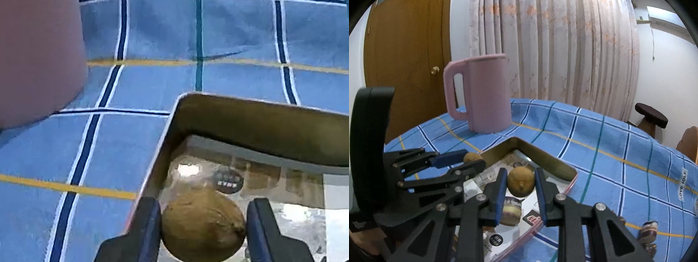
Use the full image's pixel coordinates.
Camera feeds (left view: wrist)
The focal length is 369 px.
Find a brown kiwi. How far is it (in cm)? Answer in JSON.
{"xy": [203, 225], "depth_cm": 11.2}
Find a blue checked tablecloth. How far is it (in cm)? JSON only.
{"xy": [257, 26], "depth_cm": 35.1}
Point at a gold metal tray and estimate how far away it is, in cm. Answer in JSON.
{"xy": [293, 125], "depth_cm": 22.3}
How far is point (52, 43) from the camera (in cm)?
26.1
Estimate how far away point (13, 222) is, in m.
0.191
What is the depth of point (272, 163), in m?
0.238
